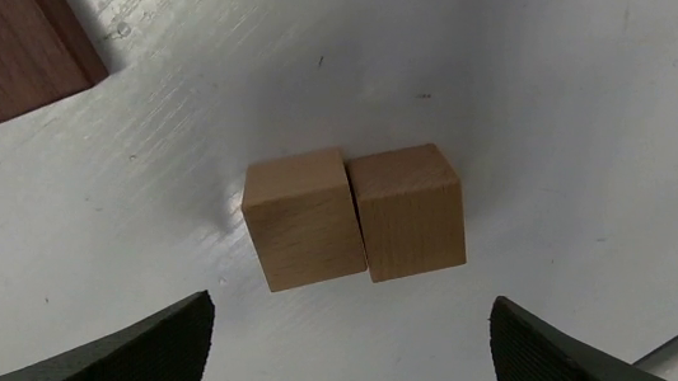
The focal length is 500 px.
- Tell me the along-axis distance from the gripper's tips to the small tan-and-brown wooden block tower @ <298, 201>. Give it in inches. Number only.
= 0.4
- Is the dark brown cube @ <29, 55> positioned less than 1.8 in from the arm's fingertips? Answer yes or no.
= no
- Tell me the sideways offset of the small tan-and-brown wooden block tower @ <298, 201> relative to the end effector. Give it in inches. Number only. Count right as positive.
= -0.5
